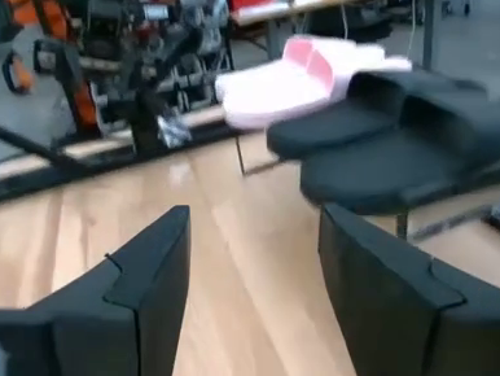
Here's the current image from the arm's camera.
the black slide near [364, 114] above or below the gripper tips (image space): above
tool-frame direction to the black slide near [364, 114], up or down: down
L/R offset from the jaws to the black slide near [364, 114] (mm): right by 151
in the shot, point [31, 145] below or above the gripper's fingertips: above
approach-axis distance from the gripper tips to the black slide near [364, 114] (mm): 339
